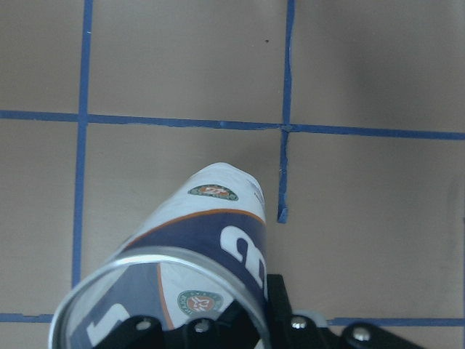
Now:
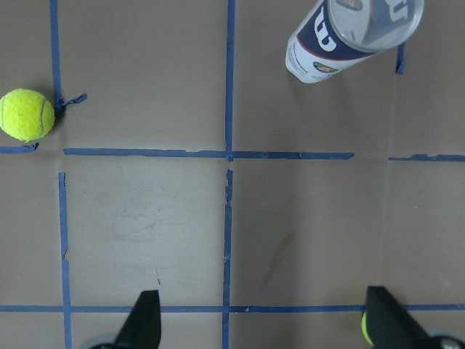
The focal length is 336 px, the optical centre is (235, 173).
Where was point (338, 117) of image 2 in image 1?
hidden
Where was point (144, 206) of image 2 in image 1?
out of view
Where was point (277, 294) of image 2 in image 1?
out of view
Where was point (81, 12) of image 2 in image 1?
out of view
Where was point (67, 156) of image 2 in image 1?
out of view
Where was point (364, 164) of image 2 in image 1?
hidden
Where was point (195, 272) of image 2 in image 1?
out of view
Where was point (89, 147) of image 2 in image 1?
out of view
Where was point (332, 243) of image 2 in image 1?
out of view
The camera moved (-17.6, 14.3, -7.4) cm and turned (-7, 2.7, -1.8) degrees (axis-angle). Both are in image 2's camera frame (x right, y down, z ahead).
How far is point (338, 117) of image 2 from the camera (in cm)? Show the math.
Match in image 1: hidden, so can't triangulate
Estimated depth ~ 49.2 cm
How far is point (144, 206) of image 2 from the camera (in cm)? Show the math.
Match in image 1: out of view, so can't triangulate
Estimated depth ~ 49.7 cm
